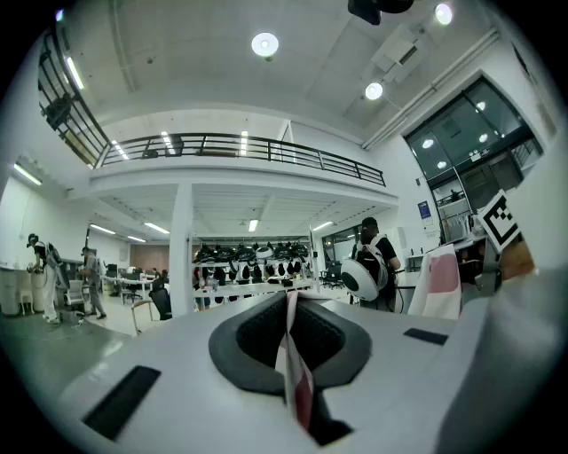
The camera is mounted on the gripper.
Now find how far pixel column 319, row 209 is from pixel column 321, row 223. (in metres)
approx. 1.51 m

Now find how far pixel column 254, row 115 is from pixel column 206, row 251. (in metres)
approx. 5.01 m

Now find how far pixel column 266, row 220 is from pixel column 340, row 140. (in metres)
approx. 3.70 m

Determine whether pixel column 348, row 231 or pixel column 254, row 115 is closer to the camera.
pixel column 254, row 115

Can you tell how far pixel column 266, row 220 is from the camera? (in metres)
approx. 4.66 m

How do pixel column 319, row 209 and pixel column 321, row 223 compare, which is closer to the camera?
pixel column 319, row 209

